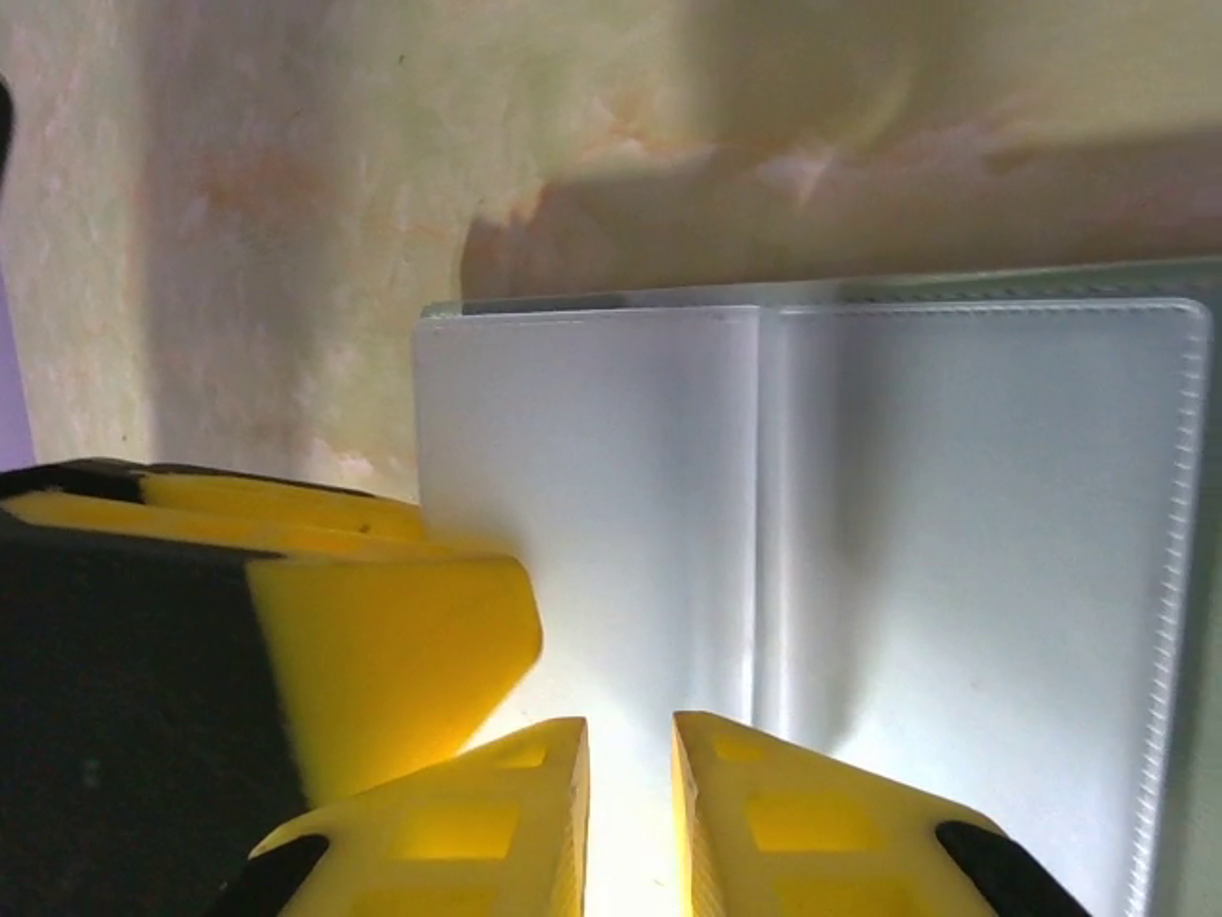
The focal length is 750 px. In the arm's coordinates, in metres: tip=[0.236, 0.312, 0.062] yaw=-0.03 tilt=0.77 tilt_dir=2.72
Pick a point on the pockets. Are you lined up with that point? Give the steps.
Pockets: pixel (955, 574)
Spot straight below the gripper: (788, 649)
Offset right in the image ≈ 0.026 m
Offset up in the image ≈ 0.017 m
Image right, in the arm's axes = (cos(yaw), sin(yaw)) = (cos(-0.03), sin(-0.03)) = (1.000, -0.030)
Image up, in the arm's axes = (-sin(yaw), cos(yaw)) = (0.030, 1.000)
Move = offset right · image right + offset up · image up = 0.026 · (1.000, -0.030) + 0.017 · (0.030, 1.000) = (0.027, 0.016) m
Goal = tip + move = (0.236, 0.312) + (0.027, 0.016) = (0.263, 0.328) m
Length of the move = √(0.027² + 0.016²) = 0.031 m
Lined up (within 0.02 m)? 0.031 ≥ 0.02, so no
